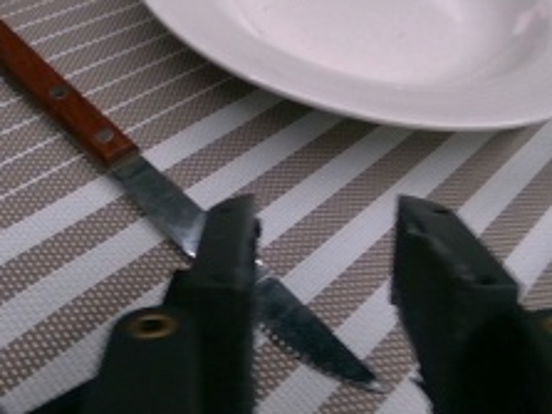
From the viewpoint of this photo, the surface at (310, 8) is 245 mm away.
The depth of the surface at (313, 60) exceeds that of the surface at (73, 202) by 51 mm.
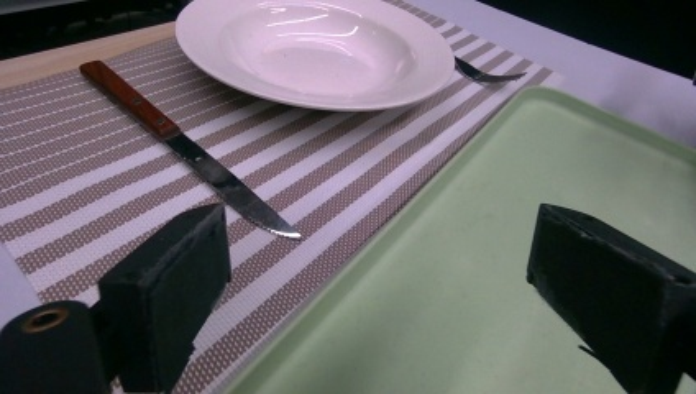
From the viewpoint of this photo, the striped placemat at pixel (73, 197) is 181 mm away.
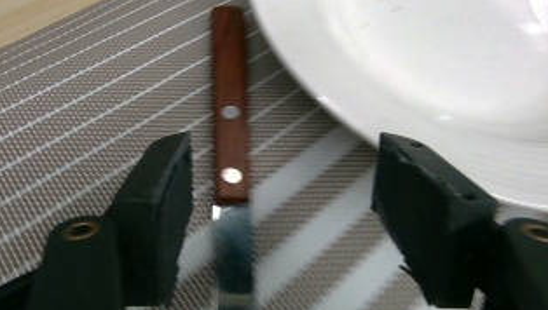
From the viewpoint of this photo, the striped mat at pixel (13, 129) is 143 mm away.
